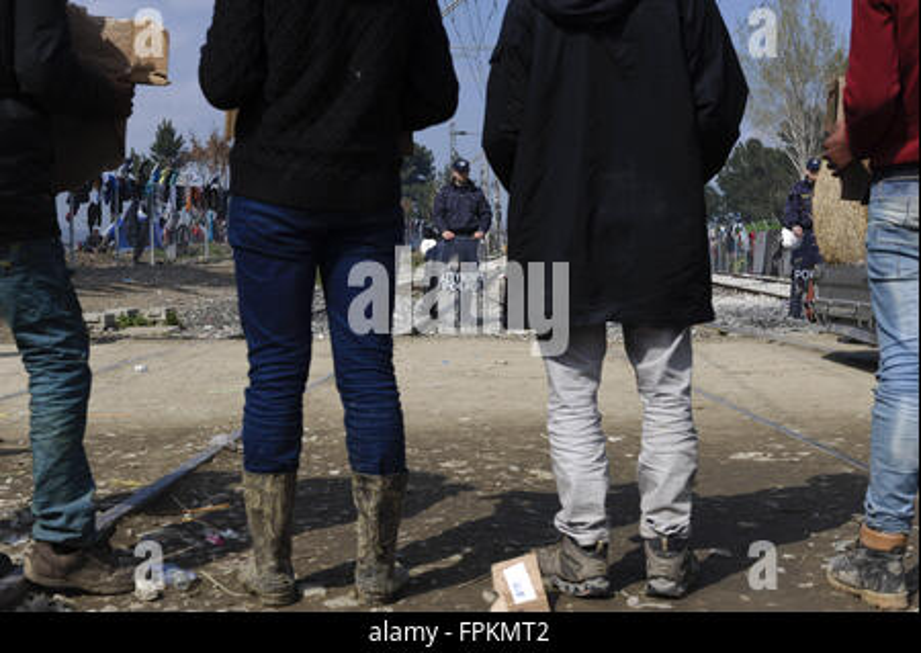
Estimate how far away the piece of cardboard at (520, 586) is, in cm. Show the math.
Edges: (490, 608), (550, 608)
Physical size ≈ 16.1 cm
Size in pixels = 550 - 490 = 60 px
Focal length ≈ 1010 px
Depth = focal length * physical size / size in pixels = 1010 * 16.1 / 60 = 271.0 cm
